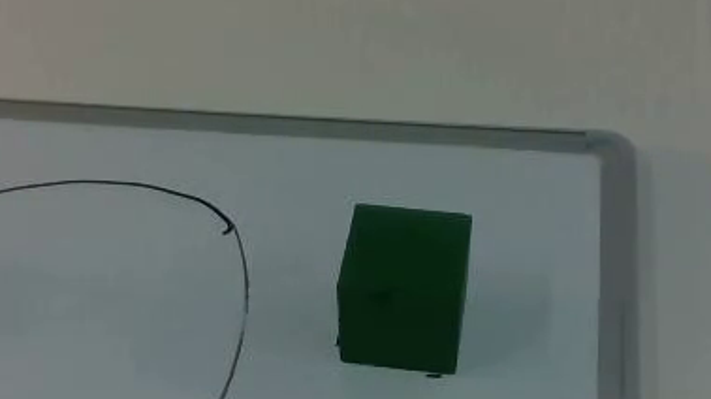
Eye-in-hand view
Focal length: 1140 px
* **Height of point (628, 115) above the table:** 0.0 centimeters.
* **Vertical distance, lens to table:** 37.0 centimeters.
